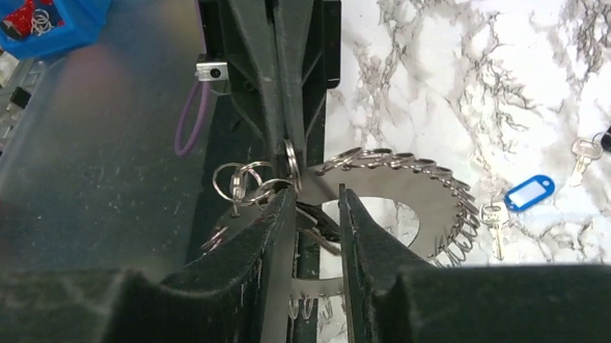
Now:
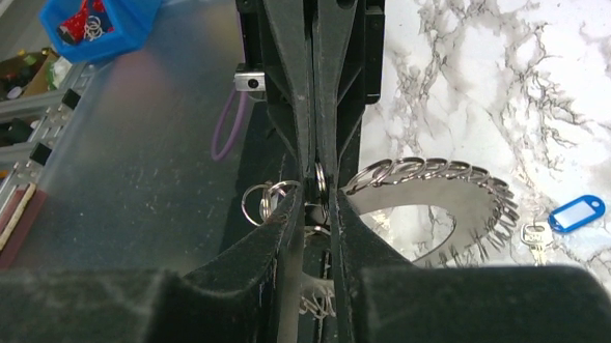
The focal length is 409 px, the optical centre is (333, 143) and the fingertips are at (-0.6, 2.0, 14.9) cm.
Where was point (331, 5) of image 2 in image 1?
out of view
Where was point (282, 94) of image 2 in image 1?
[247, 80]
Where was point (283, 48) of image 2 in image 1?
[247, 32]
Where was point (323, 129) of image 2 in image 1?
[290, 107]
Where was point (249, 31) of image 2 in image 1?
[209, 21]
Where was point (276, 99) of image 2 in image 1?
[240, 88]
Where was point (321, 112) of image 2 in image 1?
[287, 92]
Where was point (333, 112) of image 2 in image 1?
[298, 92]
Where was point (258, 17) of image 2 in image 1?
[219, 5]
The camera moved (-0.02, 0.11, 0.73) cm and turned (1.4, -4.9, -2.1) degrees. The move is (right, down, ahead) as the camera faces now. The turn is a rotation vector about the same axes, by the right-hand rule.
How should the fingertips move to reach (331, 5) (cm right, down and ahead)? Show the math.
Match in image 1: out of view, so can't triangulate
Depth ≈ 16.5 cm
Right of the camera = (x - centre x) × depth / focal length = (331 - 333) × 16.5 / 409 = -0.1 cm
Down from the camera = (y - centre y) × depth / focal length = (5 - 143) × 16.5 / 409 = -5.6 cm
From the fingertips = (right, down, depth) - fingertips = (-0.1, -5.6, 16.5) - (-0.6, 2.0, 14.9) = (0.5, -7.6, 1.6) cm
If I closed now, would that point be between the fingertips? no
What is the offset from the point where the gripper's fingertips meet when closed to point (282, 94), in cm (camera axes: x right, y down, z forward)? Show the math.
Match in image 1: (247, 80)
Lens distortion: small
With the camera's turn undone = (247, 80) rotated by (-1.4, 4.9, 2.1) degrees = (285, 89)
Shift in y = 89 - 94 = -5 px, too small to triangulate
Depth ≈ 20.3 cm
Right of the camera = (x - centre x) × depth / focal length = (282 - 333) × 20.3 / 409 = -2.5 cm
Down from the camera = (y - centre y) × depth / focal length = (94 - 143) × 20.3 / 409 = -2.4 cm
From the fingertips = (right, down, depth) - fingertips = (-2.5, -2.4, 20.3) - (-0.6, 2.0, 14.9) = (-1.9, -4.4, 5.4) cm
If I closed now, would that point be between the fingertips? no
